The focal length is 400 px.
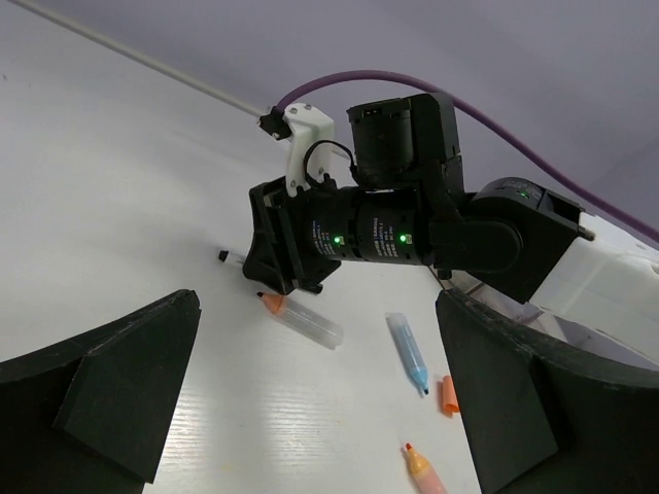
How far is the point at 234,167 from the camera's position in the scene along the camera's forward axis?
511 mm

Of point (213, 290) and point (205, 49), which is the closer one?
point (213, 290)

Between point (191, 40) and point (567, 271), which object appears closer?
point (567, 271)

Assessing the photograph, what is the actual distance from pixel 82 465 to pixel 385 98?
667 mm

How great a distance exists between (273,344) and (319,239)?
4.88 inches

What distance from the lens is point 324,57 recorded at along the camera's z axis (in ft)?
1.955

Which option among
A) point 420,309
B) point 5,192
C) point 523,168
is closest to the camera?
point 5,192

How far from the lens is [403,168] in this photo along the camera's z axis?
26.4 cm

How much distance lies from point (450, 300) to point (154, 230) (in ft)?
1.088

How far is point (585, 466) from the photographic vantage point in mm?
67

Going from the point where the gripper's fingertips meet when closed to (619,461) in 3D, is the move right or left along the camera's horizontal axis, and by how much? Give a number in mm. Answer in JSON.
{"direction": "right", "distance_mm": 49}

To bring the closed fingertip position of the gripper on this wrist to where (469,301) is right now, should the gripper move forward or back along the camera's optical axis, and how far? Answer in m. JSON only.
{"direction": "back", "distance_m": 0.027}

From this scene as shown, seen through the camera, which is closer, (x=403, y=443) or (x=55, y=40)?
(x=403, y=443)

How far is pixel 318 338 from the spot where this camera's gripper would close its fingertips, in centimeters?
28.4

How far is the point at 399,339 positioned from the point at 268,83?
429mm

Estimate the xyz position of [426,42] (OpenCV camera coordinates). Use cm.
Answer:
(14.1, -31.3, 59.5)

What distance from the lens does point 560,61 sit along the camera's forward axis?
0.641 meters

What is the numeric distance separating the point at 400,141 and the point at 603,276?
144mm

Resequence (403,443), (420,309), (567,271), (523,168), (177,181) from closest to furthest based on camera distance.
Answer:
(567,271) < (403,443) < (177,181) < (420,309) < (523,168)

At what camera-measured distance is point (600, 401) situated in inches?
2.33

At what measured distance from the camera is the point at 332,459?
0.352m

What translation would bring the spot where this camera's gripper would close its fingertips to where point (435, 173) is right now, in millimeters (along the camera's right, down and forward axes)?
(71, -66, 105)

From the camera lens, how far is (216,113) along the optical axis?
558 millimetres

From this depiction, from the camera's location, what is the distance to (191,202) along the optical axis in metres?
0.435

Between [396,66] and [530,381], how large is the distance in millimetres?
627

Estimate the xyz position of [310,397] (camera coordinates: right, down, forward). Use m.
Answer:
(-0.020, 0.135, 0.376)

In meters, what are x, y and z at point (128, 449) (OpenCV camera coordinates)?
(-0.051, 0.049, 0.100)
